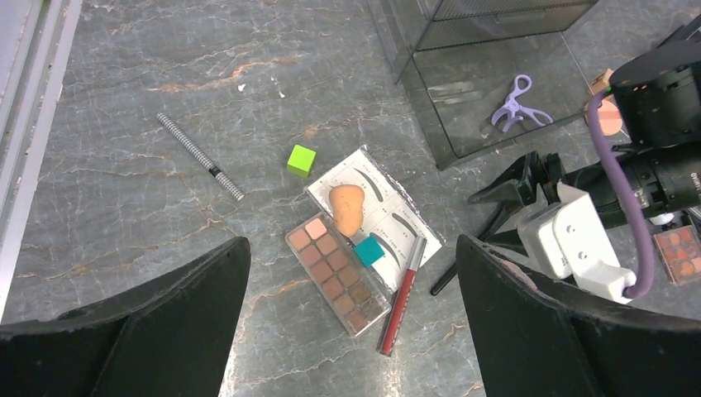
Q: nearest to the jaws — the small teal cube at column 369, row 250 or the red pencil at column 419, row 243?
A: The answer is the small teal cube.
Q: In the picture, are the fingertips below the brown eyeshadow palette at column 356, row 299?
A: No.
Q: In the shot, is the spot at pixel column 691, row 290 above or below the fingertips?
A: In the shot, the spot at pixel column 691, row 290 is below the fingertips.
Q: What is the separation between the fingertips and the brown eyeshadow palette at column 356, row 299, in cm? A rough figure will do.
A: Around 25 centimetres to the brown eyeshadow palette at column 356, row 299.
